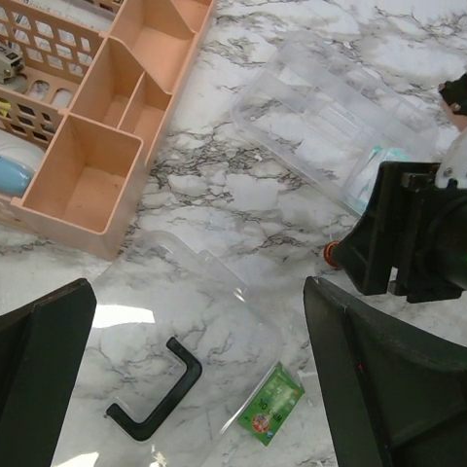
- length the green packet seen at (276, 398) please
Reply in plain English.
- Roughly 5.6 centimetres at its longest.
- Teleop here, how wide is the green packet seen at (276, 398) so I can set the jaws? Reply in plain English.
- Approximately 3.3 centimetres.
